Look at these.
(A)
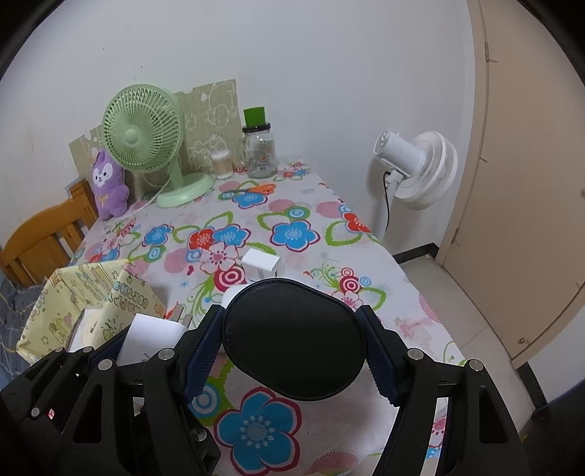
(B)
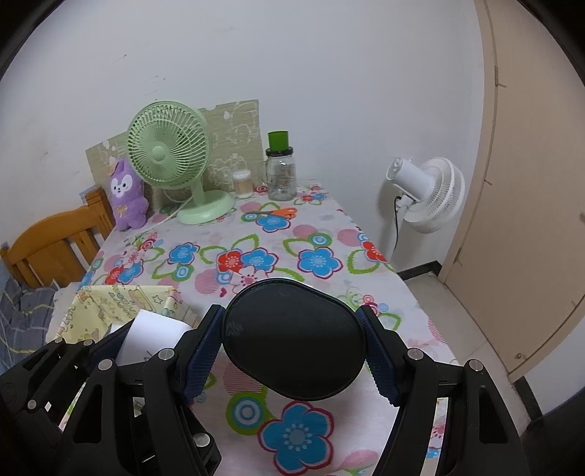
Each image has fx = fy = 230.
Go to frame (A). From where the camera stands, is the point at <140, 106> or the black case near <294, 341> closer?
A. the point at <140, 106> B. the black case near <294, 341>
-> B. the black case near <294, 341>
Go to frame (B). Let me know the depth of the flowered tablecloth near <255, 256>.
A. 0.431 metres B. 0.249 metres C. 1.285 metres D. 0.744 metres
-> A. 0.431 metres
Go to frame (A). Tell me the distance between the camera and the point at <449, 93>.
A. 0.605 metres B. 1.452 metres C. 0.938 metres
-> A. 0.605 metres
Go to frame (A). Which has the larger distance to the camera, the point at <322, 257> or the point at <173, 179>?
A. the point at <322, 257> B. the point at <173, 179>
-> B. the point at <173, 179>
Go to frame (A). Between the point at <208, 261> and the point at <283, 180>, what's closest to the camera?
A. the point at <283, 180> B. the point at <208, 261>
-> B. the point at <208, 261>
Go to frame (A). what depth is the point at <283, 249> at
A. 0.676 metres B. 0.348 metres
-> B. 0.348 metres
